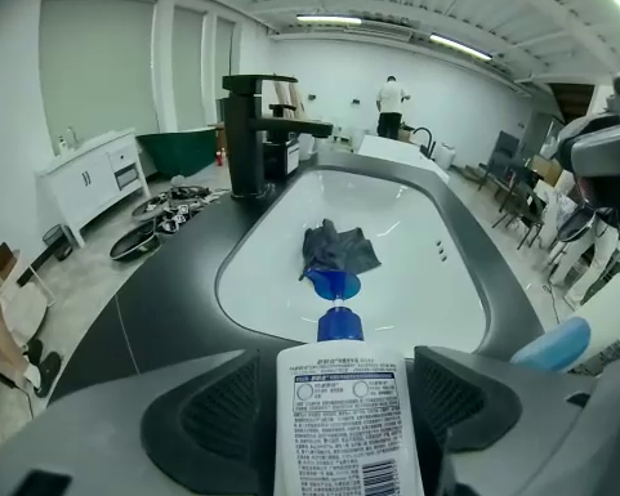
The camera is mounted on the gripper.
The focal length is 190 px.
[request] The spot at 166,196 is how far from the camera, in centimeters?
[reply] 173.1
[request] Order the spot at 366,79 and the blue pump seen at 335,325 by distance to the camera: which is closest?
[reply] blue pump seen at 335,325
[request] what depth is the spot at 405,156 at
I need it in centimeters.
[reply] 162.3
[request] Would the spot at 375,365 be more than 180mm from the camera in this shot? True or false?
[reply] False.
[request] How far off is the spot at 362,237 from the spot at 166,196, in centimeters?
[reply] 207.1
